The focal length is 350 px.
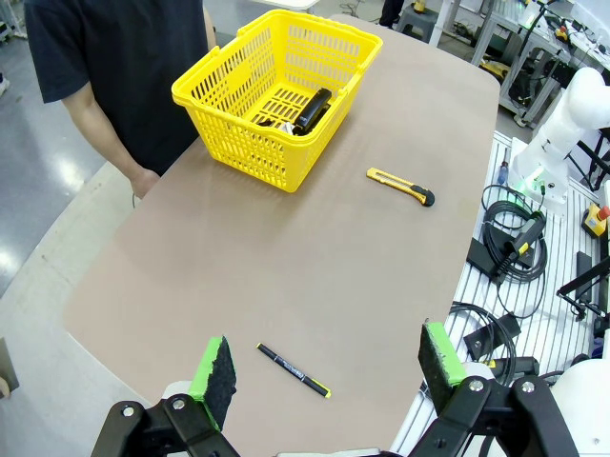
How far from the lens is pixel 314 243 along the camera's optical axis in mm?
596

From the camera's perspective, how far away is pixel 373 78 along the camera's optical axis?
0.826m

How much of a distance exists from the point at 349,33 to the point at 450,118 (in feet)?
1.126

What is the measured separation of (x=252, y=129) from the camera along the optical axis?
471 mm

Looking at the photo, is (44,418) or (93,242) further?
(93,242)

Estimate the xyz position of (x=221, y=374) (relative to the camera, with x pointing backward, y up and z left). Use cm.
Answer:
(-12.3, -5.5, 3.2)

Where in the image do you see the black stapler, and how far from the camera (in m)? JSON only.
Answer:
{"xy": [313, 109], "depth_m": 0.682}

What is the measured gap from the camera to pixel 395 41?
36.96 inches

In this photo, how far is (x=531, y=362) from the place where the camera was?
0.608 meters

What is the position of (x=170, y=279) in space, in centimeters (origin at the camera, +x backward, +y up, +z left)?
(-54.9, -8.1, 22.4)

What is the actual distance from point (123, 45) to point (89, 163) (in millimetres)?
1529

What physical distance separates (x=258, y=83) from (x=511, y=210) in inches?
28.94

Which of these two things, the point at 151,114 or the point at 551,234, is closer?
the point at 151,114

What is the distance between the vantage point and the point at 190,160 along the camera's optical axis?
0.665m

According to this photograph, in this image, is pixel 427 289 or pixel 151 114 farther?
pixel 151 114

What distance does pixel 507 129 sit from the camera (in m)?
2.098

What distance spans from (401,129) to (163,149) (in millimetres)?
567

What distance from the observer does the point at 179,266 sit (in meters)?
0.562
